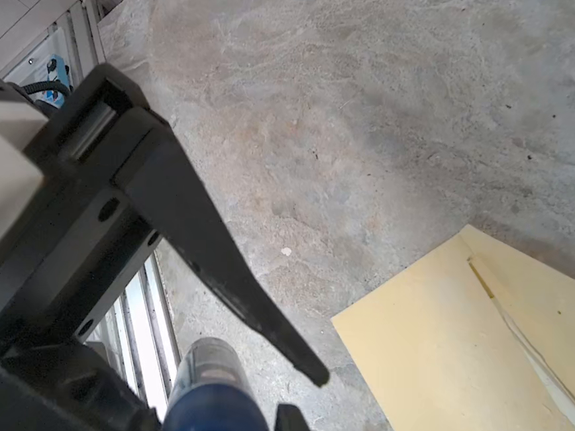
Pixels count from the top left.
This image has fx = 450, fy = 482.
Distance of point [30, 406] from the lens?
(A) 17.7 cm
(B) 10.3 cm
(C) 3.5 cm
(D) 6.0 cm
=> B
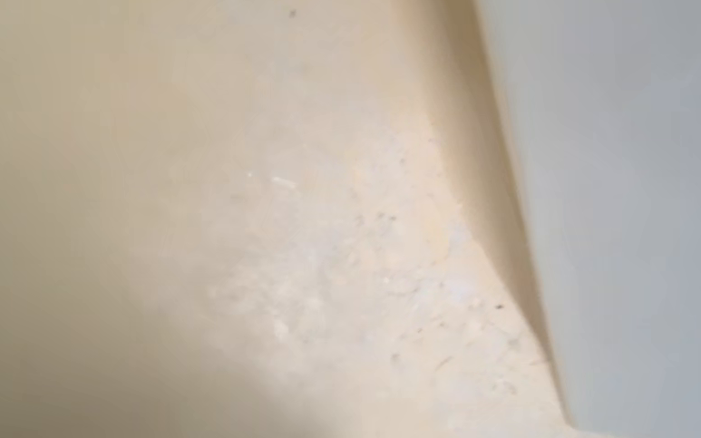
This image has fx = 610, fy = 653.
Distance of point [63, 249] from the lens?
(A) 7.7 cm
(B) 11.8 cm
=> A
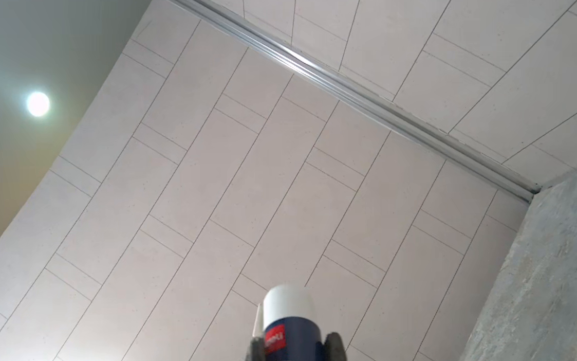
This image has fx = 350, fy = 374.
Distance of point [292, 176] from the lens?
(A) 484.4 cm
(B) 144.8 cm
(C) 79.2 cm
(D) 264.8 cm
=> C
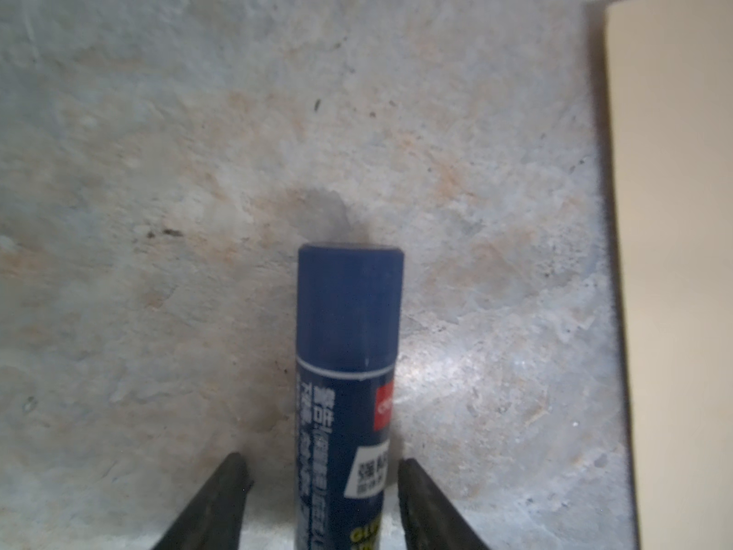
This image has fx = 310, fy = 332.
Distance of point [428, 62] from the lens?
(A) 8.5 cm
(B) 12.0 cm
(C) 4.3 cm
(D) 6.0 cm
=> A
